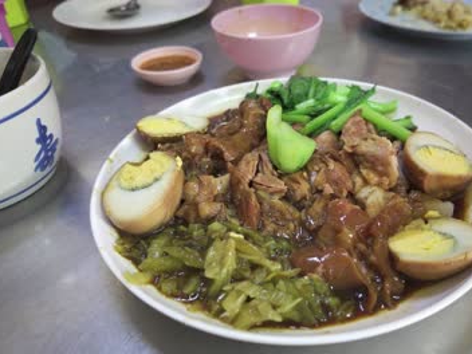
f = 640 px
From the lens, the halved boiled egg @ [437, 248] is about 37 cm away.
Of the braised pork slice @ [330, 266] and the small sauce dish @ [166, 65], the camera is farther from the small sauce dish.
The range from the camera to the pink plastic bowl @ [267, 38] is 56 cm.
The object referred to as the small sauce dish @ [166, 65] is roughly 7 cm long.
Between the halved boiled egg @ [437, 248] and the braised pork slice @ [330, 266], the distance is 6 cm.
